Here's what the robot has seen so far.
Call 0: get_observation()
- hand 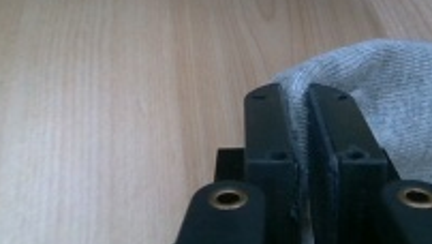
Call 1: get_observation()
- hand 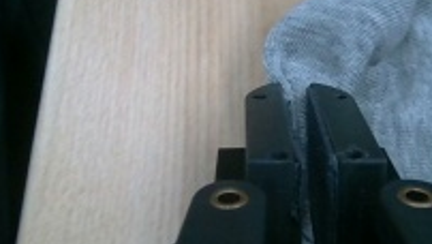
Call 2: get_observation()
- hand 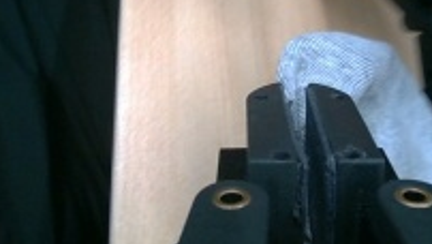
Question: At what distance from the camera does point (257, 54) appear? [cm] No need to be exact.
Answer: around 19 centimetres

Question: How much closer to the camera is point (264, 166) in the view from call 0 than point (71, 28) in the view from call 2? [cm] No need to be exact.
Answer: 19 centimetres

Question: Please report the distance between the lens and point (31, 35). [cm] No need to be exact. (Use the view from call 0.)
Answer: around 19 centimetres

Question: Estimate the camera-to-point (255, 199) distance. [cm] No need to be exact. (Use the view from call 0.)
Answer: around 7 centimetres

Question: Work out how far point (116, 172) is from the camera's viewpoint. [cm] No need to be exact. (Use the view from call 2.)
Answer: around 16 centimetres

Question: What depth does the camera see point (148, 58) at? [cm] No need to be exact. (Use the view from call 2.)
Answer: around 19 centimetres

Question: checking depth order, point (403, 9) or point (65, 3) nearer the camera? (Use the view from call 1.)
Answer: point (403, 9)

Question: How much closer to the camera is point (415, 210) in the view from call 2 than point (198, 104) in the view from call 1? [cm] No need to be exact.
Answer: 6 centimetres

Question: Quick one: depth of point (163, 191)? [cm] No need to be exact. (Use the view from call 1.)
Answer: around 11 centimetres

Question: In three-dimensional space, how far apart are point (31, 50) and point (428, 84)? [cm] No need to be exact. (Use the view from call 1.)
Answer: around 16 centimetres

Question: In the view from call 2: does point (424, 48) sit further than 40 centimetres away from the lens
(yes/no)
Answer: no

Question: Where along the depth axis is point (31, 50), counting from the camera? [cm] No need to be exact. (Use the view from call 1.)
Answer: around 20 centimetres

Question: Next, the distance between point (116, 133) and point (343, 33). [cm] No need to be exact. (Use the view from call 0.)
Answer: around 11 centimetres

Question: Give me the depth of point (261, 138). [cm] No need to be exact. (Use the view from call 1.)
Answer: around 8 centimetres

